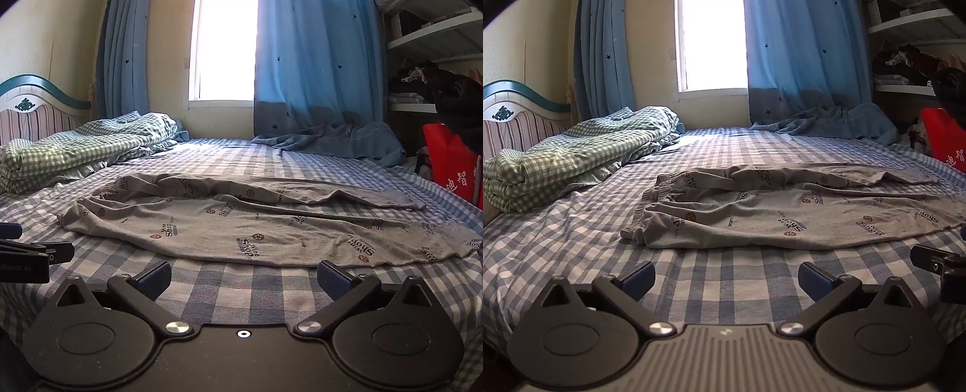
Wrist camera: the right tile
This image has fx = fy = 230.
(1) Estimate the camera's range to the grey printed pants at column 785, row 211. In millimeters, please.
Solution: 357 mm
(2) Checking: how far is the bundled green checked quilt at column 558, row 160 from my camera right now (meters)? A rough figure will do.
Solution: 0.48 m
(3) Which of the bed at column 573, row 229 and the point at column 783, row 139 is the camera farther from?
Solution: the point at column 783, row 139
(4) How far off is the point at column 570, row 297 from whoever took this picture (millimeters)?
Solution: 64 mm
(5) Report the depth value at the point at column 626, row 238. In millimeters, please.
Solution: 306 mm
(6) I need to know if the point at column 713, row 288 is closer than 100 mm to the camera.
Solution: no
